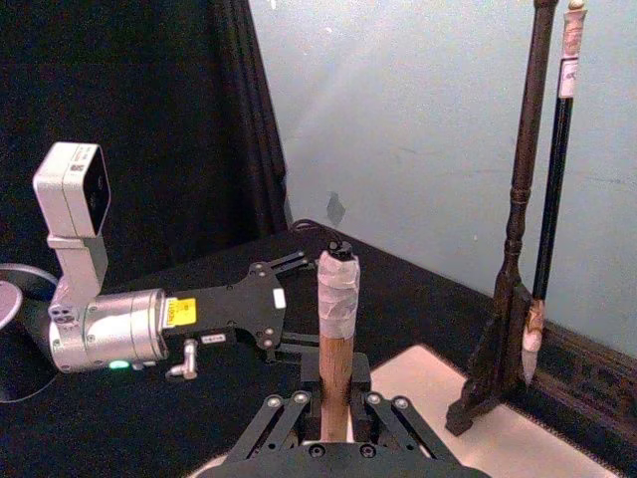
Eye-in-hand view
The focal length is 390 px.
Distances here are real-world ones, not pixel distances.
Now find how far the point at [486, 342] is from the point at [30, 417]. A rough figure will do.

462 mm

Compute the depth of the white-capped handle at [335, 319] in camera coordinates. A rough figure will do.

127 mm

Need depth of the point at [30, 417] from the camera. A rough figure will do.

411 mm

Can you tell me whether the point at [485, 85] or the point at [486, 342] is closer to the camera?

the point at [486, 342]

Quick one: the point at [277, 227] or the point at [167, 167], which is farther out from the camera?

the point at [277, 227]

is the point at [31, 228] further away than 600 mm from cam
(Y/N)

Y

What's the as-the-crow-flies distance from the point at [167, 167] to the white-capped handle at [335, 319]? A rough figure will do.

780 mm

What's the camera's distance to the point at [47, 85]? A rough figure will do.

679 mm

